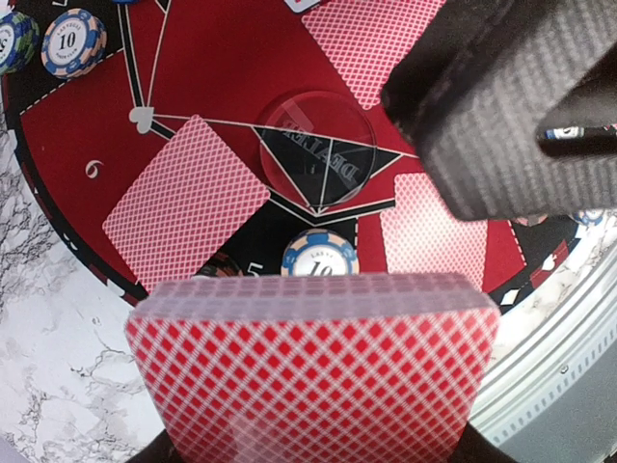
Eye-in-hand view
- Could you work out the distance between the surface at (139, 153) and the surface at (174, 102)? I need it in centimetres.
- 3.4 centimetres
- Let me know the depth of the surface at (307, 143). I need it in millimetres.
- 161 millimetres
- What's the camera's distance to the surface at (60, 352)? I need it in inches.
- 7.6 inches
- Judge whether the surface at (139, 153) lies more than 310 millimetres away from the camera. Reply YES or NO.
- NO
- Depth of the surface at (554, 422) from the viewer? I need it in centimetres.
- 27.0 centimetres
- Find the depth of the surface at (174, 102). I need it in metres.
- 0.154 metres
